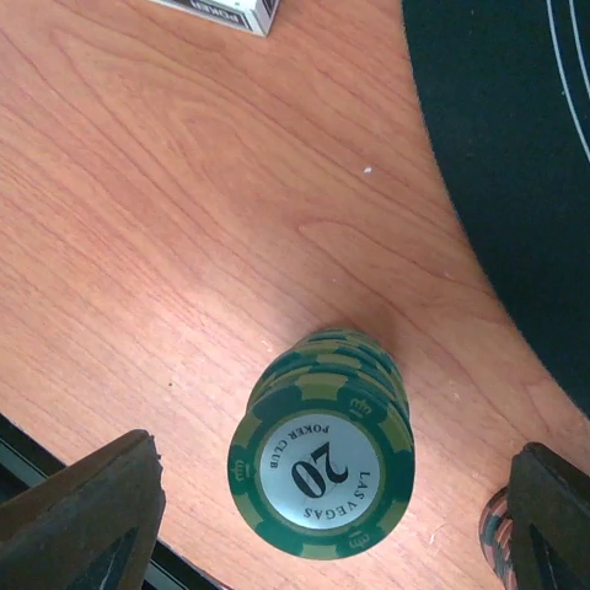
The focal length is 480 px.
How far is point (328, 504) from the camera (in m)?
0.10
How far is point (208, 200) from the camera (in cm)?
16.7
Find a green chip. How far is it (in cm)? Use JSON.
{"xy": [321, 466], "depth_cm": 10.1}
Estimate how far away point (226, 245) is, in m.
0.17
